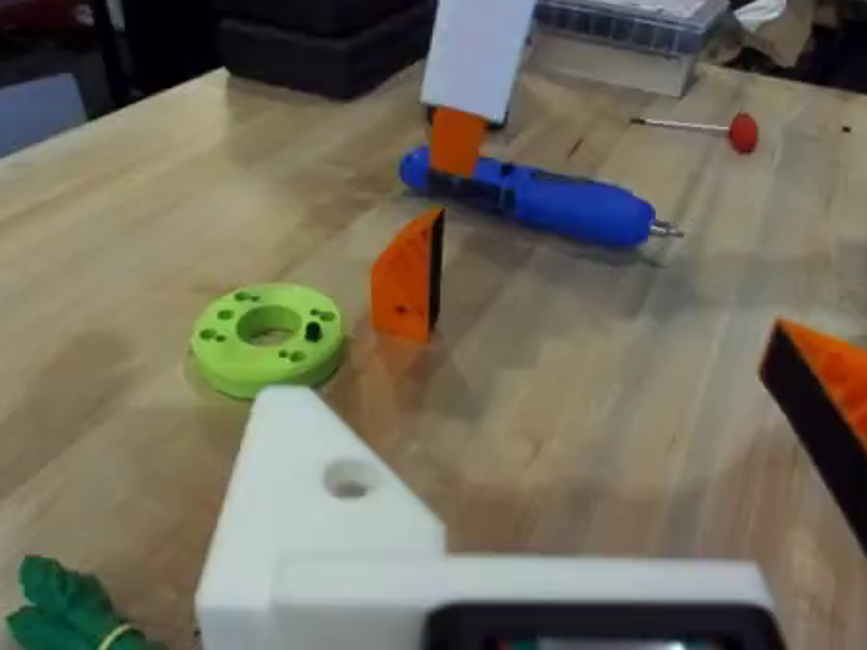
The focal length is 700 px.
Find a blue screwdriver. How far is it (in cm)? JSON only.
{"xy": [583, 208], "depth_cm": 51.4}
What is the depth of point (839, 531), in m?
0.341
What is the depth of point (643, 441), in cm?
38.1
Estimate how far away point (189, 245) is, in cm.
51.1
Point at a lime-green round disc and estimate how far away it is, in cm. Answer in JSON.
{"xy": [266, 335], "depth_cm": 43.1}
